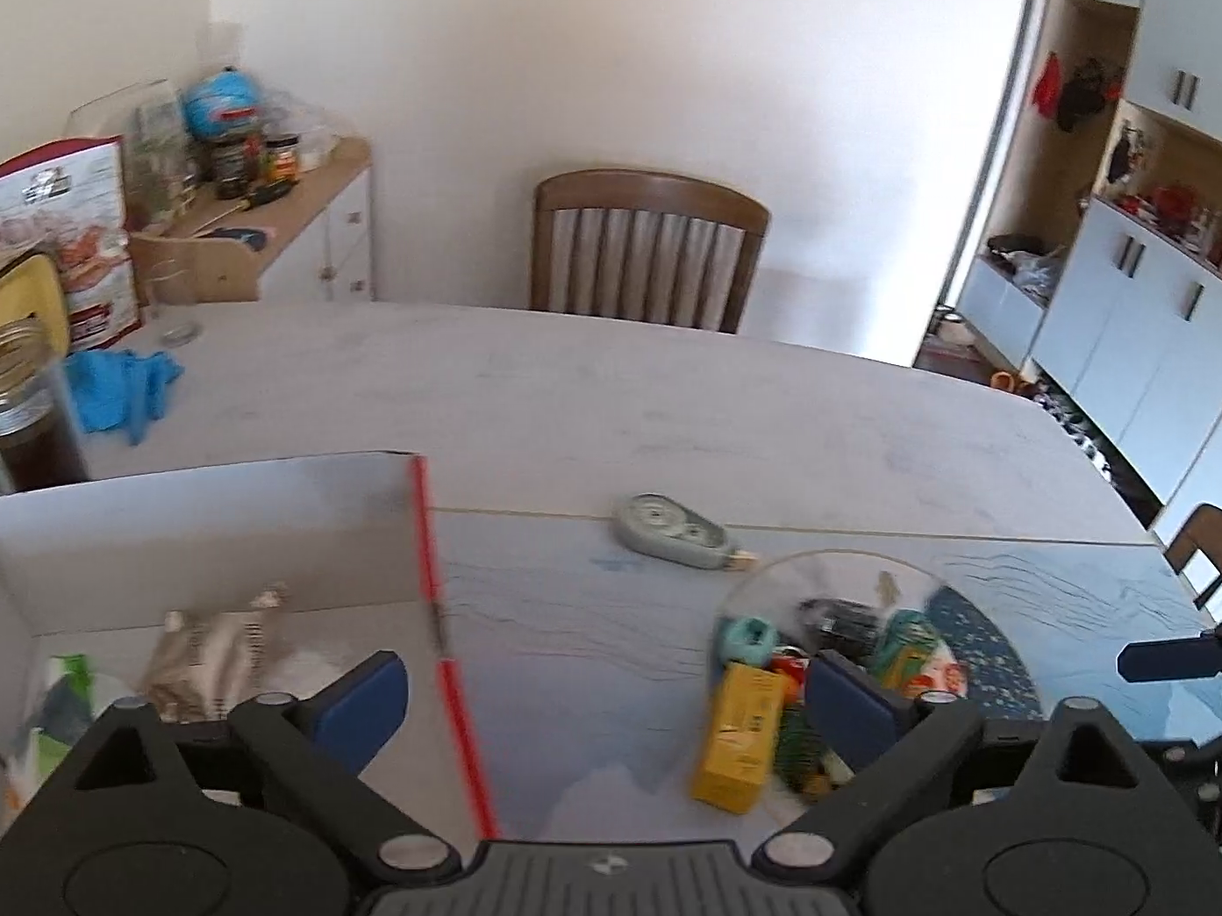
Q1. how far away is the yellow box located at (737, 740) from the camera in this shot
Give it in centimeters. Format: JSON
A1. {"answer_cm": 29.6}

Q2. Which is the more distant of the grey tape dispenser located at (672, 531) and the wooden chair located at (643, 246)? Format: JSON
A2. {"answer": "wooden chair"}

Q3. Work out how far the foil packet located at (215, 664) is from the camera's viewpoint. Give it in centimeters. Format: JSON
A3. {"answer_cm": 26.1}

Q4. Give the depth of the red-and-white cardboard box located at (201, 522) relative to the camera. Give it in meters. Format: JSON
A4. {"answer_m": 0.289}

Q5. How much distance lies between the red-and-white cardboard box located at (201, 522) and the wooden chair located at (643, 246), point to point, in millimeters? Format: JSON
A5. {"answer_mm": 1077}

